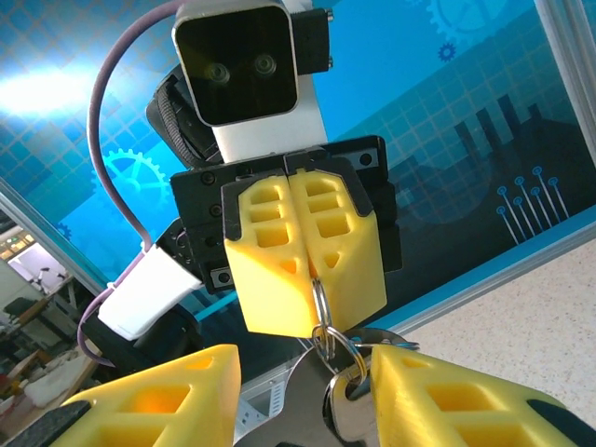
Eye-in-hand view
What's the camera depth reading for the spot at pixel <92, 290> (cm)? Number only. 80.0
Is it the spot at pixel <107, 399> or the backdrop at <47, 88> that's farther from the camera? backdrop at <47, 88>
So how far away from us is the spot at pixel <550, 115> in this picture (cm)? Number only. 67.1
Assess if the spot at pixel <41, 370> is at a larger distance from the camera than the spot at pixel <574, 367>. Yes
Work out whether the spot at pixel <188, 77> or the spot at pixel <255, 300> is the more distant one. spot at pixel <188, 77>
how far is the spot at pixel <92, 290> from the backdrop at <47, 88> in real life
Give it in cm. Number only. 41.8
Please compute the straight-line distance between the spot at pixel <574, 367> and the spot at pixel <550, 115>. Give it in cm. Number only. 44.4
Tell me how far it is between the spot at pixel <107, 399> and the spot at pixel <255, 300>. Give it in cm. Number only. 5.5
